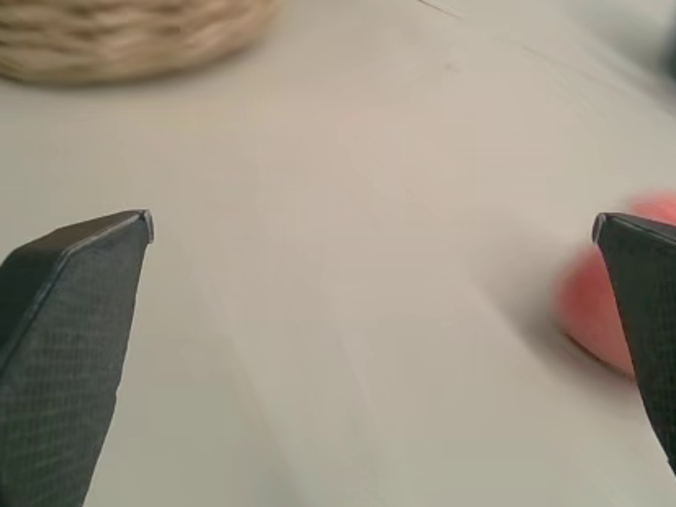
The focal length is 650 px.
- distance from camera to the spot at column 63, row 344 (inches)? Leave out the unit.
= 2.8
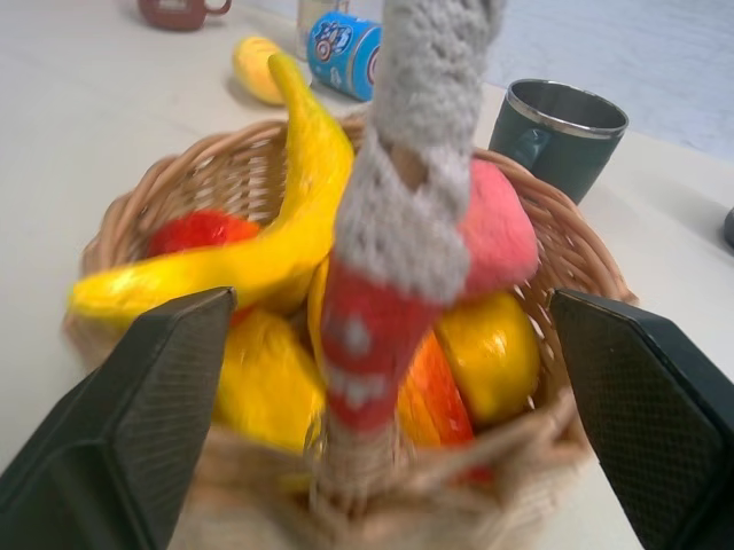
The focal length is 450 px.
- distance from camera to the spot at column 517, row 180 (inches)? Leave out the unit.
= 8.6
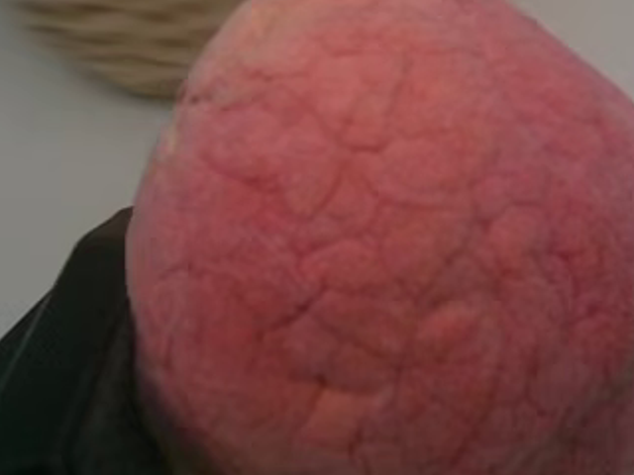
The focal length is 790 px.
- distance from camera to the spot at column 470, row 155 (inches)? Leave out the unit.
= 2.4
